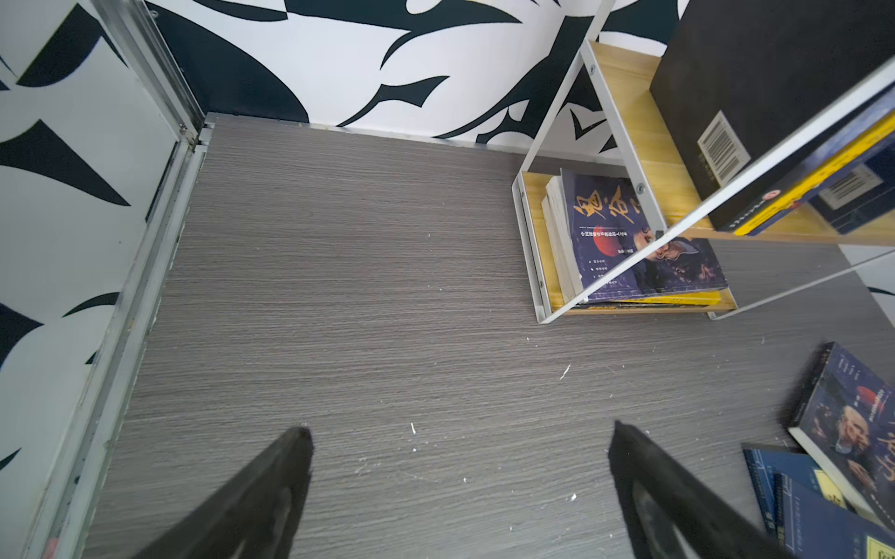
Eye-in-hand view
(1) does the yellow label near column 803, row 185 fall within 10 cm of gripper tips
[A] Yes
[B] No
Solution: B
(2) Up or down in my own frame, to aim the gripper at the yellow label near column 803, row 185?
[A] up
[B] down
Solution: A
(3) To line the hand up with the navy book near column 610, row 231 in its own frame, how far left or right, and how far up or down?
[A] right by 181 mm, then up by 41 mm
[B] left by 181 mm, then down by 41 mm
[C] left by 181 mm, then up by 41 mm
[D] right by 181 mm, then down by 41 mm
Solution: D
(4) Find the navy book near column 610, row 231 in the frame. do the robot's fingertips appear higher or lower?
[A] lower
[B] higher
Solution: A
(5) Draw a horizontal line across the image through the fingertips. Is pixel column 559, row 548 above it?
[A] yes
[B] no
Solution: B
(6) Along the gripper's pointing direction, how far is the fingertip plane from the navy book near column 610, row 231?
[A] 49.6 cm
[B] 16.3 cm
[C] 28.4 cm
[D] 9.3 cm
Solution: C
